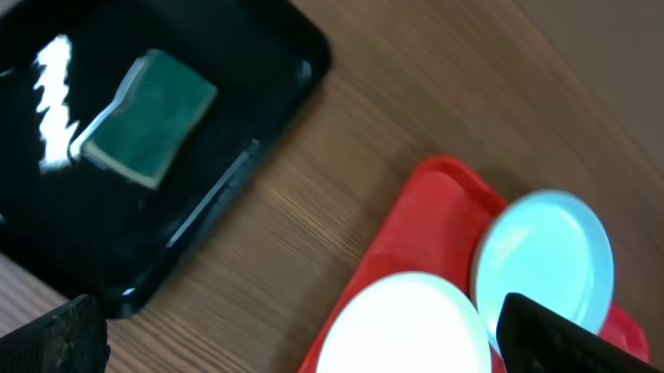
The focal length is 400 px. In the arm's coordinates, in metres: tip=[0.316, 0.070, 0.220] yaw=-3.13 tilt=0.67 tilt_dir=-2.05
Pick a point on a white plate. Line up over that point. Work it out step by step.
White plate: at (405, 345)
Where the gripper would land: (195, 253)
Offset right in the image ≈ 0.193 m
Offset up in the image ≈ -0.087 m
Image right, in the arm's axes = (cos(yaw), sin(yaw)) = (cos(-3.13), sin(-3.13)) = (-1.000, -0.012)
Image up, in the arm's axes = (-sin(yaw), cos(yaw)) = (0.012, -1.000)
Move = offset right · image right + offset up · image up = 0.193 · (-1.000, -0.012) + (-0.087) · (0.012, -1.000) = (-0.194, 0.085) m
Goal = tip + move = (0.316, 0.070) + (-0.194, 0.085) = (0.122, 0.155) m
Length of the move = √((-0.194)² + 0.085²) = 0.212 m
Lined up before the move (within 0.02 m)? 0.212 ≥ 0.02, so no
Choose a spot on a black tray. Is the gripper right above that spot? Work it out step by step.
Black tray: at (100, 232)
Where the gripper would land: (195, 253)
Offset right in the image ≈ -0.069 m
Offset up in the image ≈ 0.016 m
Image right, in the arm's axes = (cos(yaw), sin(yaw)) = (cos(-3.13), sin(-3.13)) = (-1.000, -0.012)
Image up, in the arm's axes = (-sin(yaw), cos(yaw)) = (0.012, -1.000)
Move = offset right · image right + offset up · image up = -0.069 · (-1.000, -0.012) + 0.016 · (0.012, -1.000) = (0.069, -0.015) m
Goal = tip + move = (0.316, 0.070) + (0.069, -0.015) = (0.385, 0.055) m
Length of the move = √(0.069² + (-0.015)²) = 0.071 m
Lined up (within 0.02 m)? 0.071 ≥ 0.02, so no
